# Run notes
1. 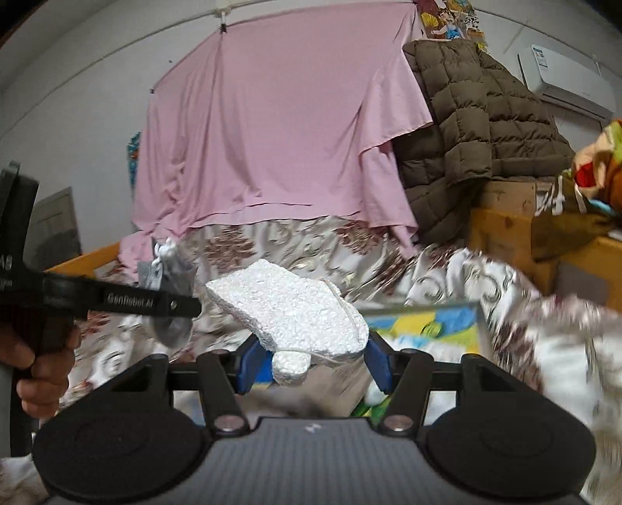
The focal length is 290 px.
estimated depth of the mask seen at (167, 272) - 20.8 centimeters
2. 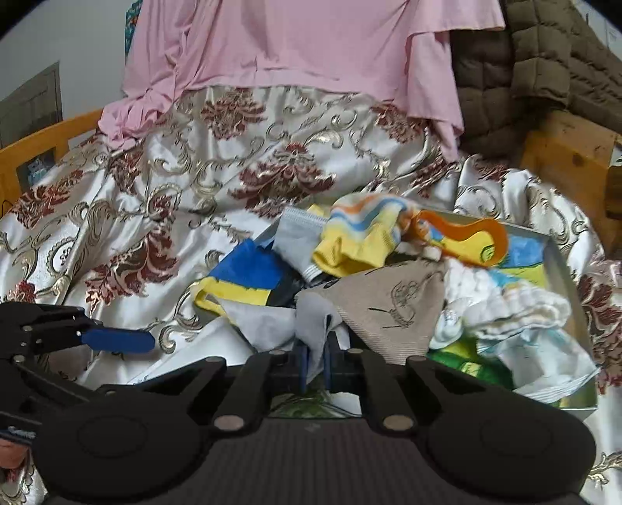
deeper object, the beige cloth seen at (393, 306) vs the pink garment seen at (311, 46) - the pink garment
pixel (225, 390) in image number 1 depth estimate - 7.0 centimeters
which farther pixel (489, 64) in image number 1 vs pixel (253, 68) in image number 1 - pixel (253, 68) in image number 1
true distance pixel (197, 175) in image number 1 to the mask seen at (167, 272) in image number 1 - 97.9 centimeters
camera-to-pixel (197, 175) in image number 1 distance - 103.9 centimeters
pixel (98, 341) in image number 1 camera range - 43.0 centimeters
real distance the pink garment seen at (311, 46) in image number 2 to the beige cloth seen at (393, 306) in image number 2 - 87.3 centimeters
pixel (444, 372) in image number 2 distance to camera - 7.7 centimeters
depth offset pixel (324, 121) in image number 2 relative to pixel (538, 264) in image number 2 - 21.2 centimeters
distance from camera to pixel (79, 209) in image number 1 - 118.8 centimeters
